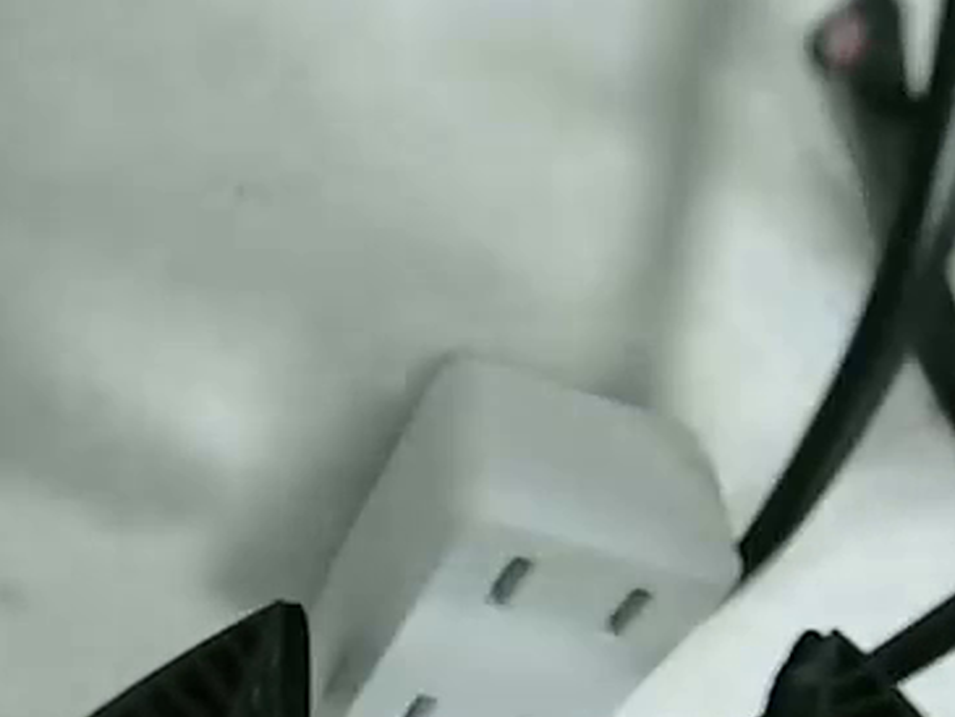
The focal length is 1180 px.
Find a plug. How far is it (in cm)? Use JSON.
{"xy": [540, 540], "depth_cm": 10.3}
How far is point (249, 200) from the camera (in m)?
0.102
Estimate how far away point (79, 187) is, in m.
0.102
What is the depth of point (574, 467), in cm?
10.9
